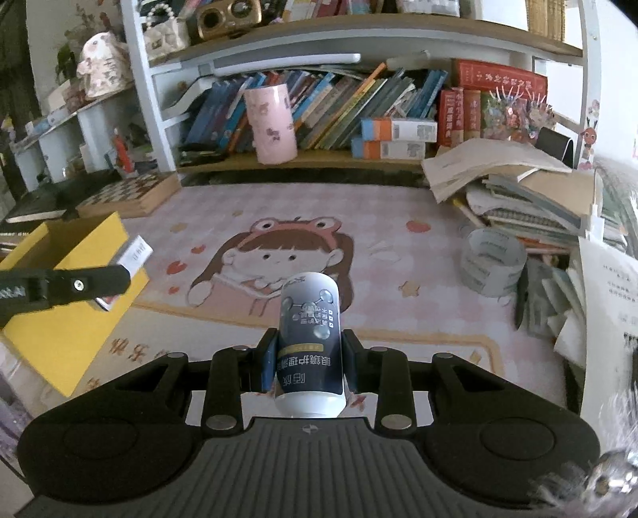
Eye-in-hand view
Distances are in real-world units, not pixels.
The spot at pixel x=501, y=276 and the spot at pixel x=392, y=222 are eight inches apart.
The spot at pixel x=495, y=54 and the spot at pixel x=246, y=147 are twenty-seven inches apart.
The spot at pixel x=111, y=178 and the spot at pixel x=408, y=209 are thirty-three inches apart.
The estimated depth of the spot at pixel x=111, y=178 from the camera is twenty-nine inches.
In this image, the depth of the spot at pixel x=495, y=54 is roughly nineteen inches.
